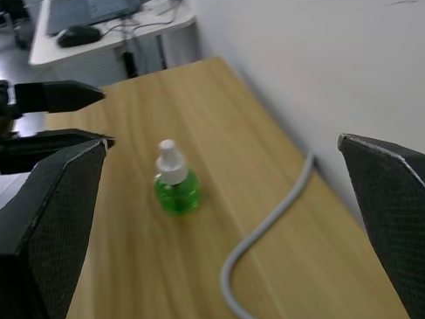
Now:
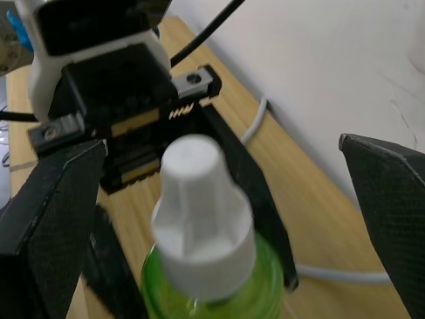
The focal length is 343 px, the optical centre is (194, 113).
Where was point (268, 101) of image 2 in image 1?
[315, 157]
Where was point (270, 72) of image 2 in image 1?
[319, 127]
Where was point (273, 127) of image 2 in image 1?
[320, 187]
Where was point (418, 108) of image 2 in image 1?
out of view
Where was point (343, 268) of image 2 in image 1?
out of view
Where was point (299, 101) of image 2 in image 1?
hidden
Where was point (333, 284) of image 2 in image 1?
out of view
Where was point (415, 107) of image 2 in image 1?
out of view
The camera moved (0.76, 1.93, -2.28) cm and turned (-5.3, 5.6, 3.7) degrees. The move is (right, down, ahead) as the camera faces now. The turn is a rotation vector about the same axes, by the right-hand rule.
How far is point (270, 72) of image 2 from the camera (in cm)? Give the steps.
Match in image 1: (319, 127)
Lens distortion: small
Without the rotation = (319, 127) rotated by (5.3, -5.6, -3.7) degrees = (282, 88)
Parallax in y = 88 − 72 = 16 px
Pixels from centre = 88 − 113 = -25 px
Depth = (focal length × move down − pixels from centre × move ahead) / parallax = (343 × 1.93 − (-25) × (-2.28)) / 16 = (661.99 − 57) / 16 = 604.99 / 16 = 37.8 cm
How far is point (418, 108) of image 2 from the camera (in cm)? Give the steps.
Match in image 1: out of view, so can't triangulate
Estimated depth ≈ 21.6 cm
